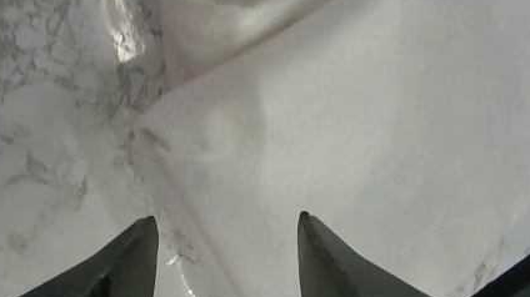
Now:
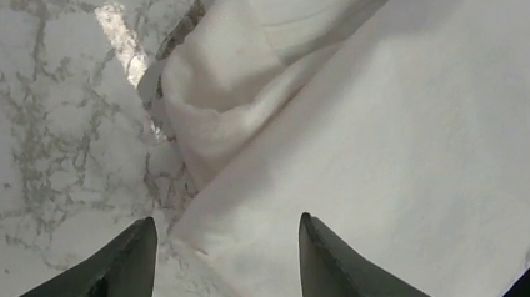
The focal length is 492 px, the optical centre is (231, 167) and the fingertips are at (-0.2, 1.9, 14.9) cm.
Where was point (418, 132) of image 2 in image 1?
[408, 96]
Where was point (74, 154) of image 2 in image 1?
[49, 14]
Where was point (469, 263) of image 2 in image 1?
[428, 251]
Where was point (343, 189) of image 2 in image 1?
[323, 129]
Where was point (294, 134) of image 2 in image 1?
[287, 50]
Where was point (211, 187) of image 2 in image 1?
[186, 90]
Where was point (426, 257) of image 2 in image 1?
[388, 233]
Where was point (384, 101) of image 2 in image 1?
[382, 49]
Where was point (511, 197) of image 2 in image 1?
[481, 196]
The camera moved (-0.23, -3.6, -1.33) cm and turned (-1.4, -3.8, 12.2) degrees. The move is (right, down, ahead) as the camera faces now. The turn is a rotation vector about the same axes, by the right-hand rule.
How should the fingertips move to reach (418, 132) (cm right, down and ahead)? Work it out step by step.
In image 1: (408, 96)
Lens distortion: small
Without the rotation = (408, 96) rotated by (1.4, 3.8, -12.2) degrees = (425, 41)
Disparity in y = 41 - 132 = -91 px
Pixels from centre = 41 - 167 = -126 px
Depth = (focal length × move down - pixels from centre × move ahead) / disparity = (492 × (-3.6) - (-126) × (-1.33)) / (-91) = (-1771.2 - 167.58) / (-91) = -1938.78 / (-91) = 21.3 cm
Right of the camera = (x - centre x) × depth / focal length = (418 - 231) × 21.3 / 492 = 8.1 cm
Down from the camera = (y - centre y) × depth / focal length = (132 - 167) × 21.3 / 492 = -1.5 cm
From the fingertips = (right, down, depth) - fingertips = (8.1, -1.5, 21.3) - (-0.2, 1.9, 14.9) = (8.3, -3.4, 6.4) cm
Between the fingers? no
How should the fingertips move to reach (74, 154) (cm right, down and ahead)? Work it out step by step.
In image 1: (49, 14)
Lens distortion: small
Without the rotation = (49, 14) rotated by (1.4, 3.8, -12.2) degrees = (55, 43)
Disparity in y = 43 - 154 = -111 px
Pixels from centre = 43 - 167 = -124 px
Depth = (focal length × move down - pixels from centre × move ahead) / disparity = (492 × (-3.6) - (-124) × (-1.33)) / (-111) = (-1771.2 - 164.92) / (-111) = -1936.12 / (-111) = 17.4 cm
Right of the camera = (x - centre x) × depth / focal length = (74 - 231) × 17.4 / 492 = -5.6 cm
Down from the camera = (y - centre y) × depth / focal length = (154 - 167) × 17.4 / 492 = -0.5 cm
From the fingertips = (right, down, depth) - fingertips = (-5.6, -0.5, 17.4) - (-0.2, 1.9, 14.9) = (-5.4, -2.4, 2.5) cm
Between the fingers? no
